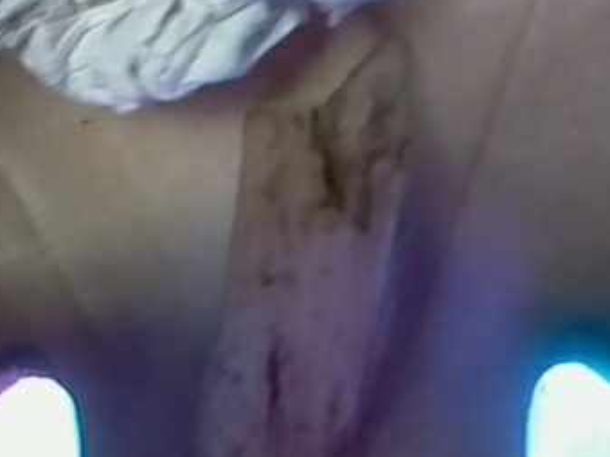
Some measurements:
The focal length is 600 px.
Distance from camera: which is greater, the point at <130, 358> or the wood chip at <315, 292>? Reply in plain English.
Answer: The point at <130, 358> is deeper.
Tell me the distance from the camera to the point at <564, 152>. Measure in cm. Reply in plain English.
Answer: Estimated at 7.5 cm.
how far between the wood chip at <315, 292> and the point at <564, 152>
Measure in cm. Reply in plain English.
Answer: Roughly 3.6 cm.
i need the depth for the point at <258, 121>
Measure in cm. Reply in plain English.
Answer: Around 7.7 cm.
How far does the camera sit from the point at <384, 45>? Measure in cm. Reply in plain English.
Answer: Roughly 7.2 cm.
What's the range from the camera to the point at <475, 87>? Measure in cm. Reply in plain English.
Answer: It's roughly 7.4 cm from the lens.
